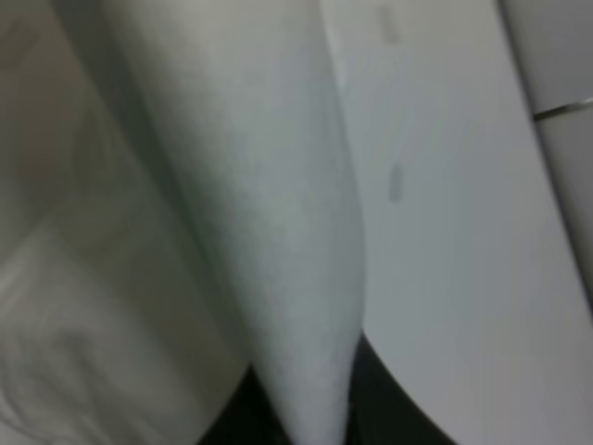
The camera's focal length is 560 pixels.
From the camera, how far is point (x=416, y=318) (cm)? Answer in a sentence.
Looking through the camera, point (x=416, y=318) is about 47.5 cm away.
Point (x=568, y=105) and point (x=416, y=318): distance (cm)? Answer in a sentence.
The segment joining point (x=568, y=105) and point (x=416, y=318) has a length of 25.6 cm.
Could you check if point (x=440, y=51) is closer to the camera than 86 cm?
Yep.
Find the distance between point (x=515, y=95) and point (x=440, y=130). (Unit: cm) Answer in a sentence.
The real-world distance between point (x=515, y=95) and point (x=440, y=130) is approximately 9.6 cm.
